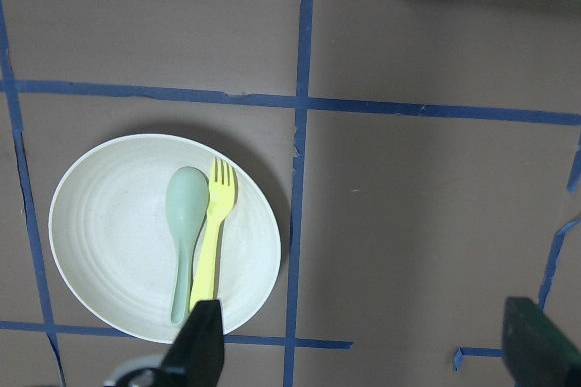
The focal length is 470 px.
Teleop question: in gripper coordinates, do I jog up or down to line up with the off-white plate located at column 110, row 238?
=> down
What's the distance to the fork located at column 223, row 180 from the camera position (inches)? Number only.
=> 15.6
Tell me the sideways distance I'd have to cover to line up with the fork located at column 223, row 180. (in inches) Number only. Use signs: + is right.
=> -4.2
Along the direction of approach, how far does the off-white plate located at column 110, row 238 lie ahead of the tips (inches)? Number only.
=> 9.9
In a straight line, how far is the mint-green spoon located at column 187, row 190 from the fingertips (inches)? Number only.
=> 10.7
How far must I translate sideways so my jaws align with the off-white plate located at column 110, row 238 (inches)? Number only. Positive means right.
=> -8.4
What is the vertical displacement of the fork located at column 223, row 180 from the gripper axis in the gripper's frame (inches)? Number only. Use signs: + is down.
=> -0.1
